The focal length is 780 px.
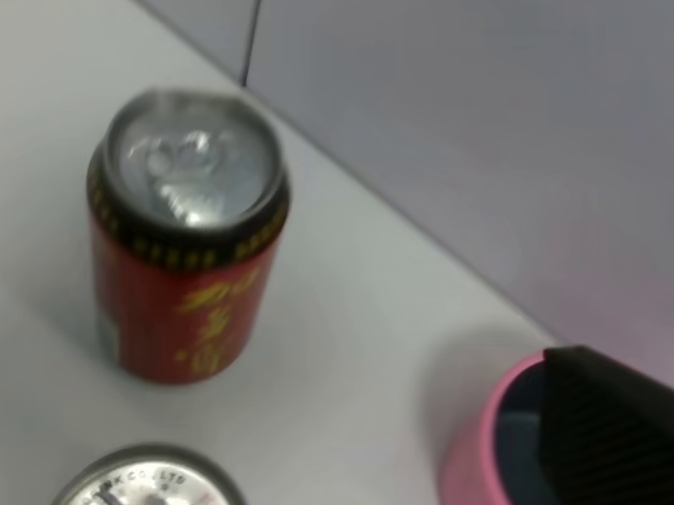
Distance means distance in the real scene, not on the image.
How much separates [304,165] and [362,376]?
0.11 metres

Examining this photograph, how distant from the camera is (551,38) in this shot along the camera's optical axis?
0.921 ft

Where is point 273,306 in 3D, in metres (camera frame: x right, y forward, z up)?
(-0.027, 0.337, -0.023)

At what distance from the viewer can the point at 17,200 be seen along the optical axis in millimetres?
336

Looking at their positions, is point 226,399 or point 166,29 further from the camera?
point 166,29

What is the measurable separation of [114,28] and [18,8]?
4.7 centimetres

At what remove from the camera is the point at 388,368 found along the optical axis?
33.5cm

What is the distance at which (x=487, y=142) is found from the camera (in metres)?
0.33

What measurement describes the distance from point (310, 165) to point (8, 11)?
0.555 ft

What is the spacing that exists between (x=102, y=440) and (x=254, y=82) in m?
0.20

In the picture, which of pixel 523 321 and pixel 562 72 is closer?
pixel 562 72

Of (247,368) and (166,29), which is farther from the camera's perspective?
(166,29)

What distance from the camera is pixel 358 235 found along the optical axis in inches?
14.41

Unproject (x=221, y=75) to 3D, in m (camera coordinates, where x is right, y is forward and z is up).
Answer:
(-0.059, 0.403, 0.091)

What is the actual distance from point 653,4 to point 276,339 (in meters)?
0.18

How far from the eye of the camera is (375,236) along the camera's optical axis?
14.48 inches

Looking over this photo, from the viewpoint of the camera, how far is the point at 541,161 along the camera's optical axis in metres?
0.32

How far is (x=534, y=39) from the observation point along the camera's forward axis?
0.29 meters

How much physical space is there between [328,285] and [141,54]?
15.6 cm

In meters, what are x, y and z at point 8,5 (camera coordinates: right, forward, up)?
(-0.164, 0.392, 0.123)

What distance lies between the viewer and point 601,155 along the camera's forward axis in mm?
297
